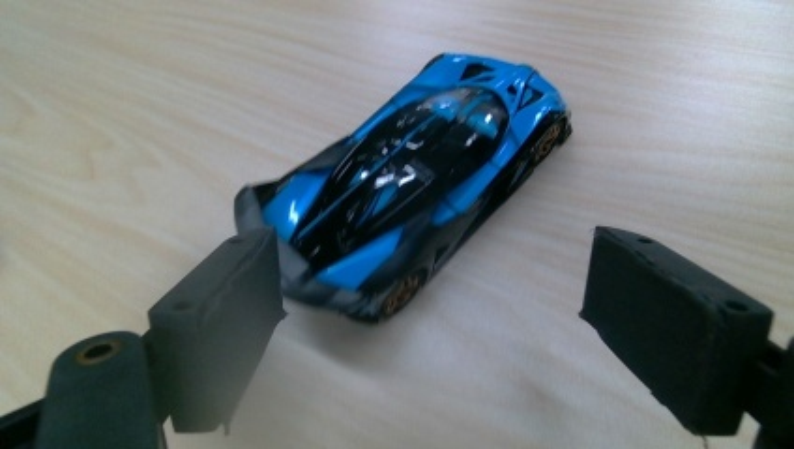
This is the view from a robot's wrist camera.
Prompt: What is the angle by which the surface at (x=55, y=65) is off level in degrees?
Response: About 0°

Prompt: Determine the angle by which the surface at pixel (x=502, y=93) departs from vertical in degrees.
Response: About 79°

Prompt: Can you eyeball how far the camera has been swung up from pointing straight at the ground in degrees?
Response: About 32°

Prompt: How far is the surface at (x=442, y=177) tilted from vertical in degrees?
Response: About 60°

